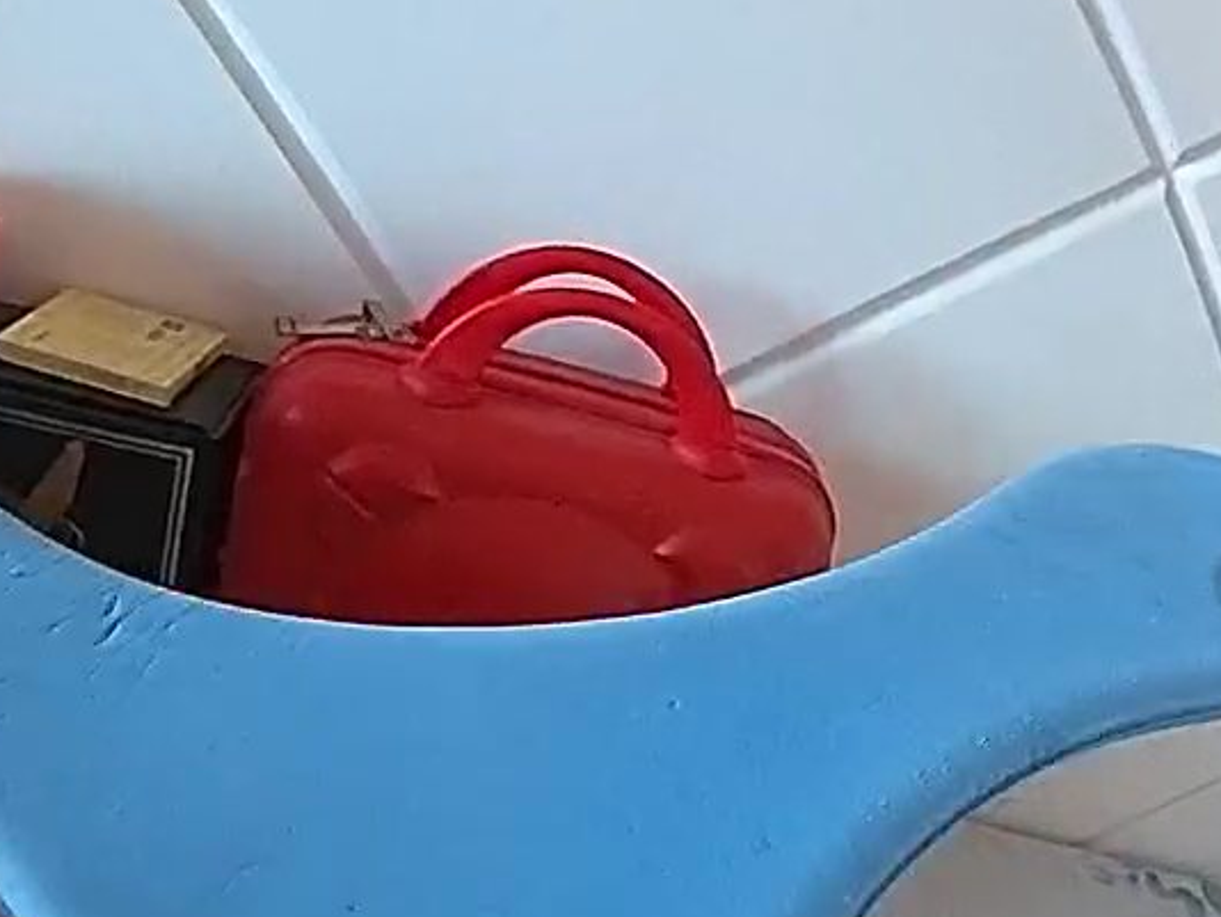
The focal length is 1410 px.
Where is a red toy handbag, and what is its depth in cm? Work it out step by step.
Pixel: (435, 479)
Edge pixels: (241, 461), (753, 414)
Size in the image = √((753 − 241)² + (461 − 414)²) = 514 px
Actual size ≈ 24.8 cm
Distance = focal length × actual size / size in the image = 1410 × 24.8 / 514 = 68.0 cm
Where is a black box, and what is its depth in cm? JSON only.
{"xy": [145, 490], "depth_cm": 71.3}
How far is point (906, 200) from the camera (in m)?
0.702
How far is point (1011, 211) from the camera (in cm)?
69.5
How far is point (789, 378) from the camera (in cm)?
76.7
